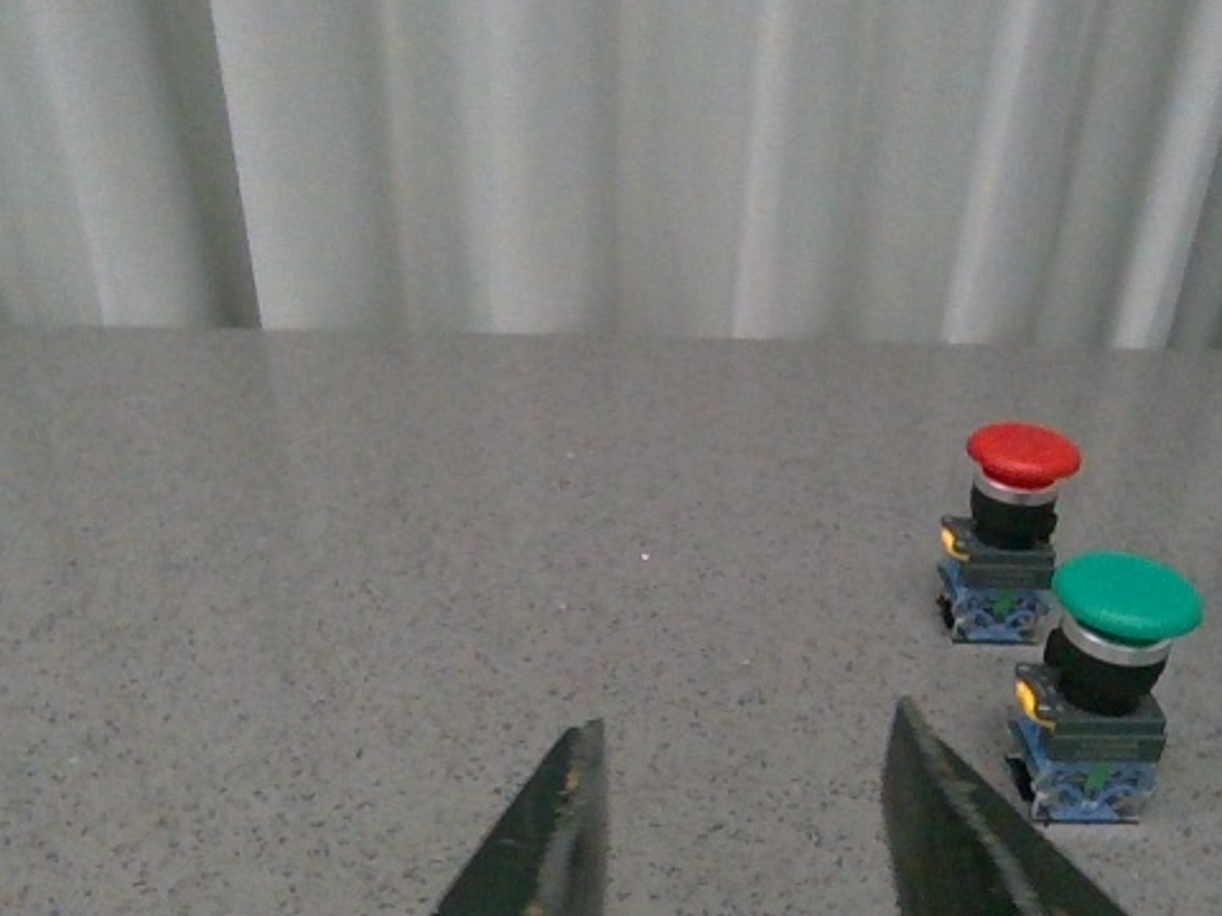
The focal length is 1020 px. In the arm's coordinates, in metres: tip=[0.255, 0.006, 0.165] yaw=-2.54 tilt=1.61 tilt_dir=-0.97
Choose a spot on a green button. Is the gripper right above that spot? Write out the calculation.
Green button: pixel (1131, 599)
Where the gripper would land: below the image
Offset right in the image ≈ 0.121 m
Offset up in the image ≈ 0.145 m
Image right, in the arm's axes = (cos(yaw), sin(yaw)) = (cos(-2.54), sin(-2.54)) = (-0.824, -0.566)
Image up, in the arm's axes = (-sin(yaw), cos(yaw)) = (0.566, -0.824)
Move = offset right × image right + offset up × image up = 0.121 × (-0.824, -0.566) + 0.145 × (0.566, -0.824) = (-0.018, -0.188) m
New position = tip + move = (0.255, 0.006) + (-0.018, -0.188) = (0.237, -0.182) m
Distance to move = √((-0.018)² + (-0.188)²) = 0.189 m
Lined up (within 0.02 m)? 0.189 ≥ 0.02, so no
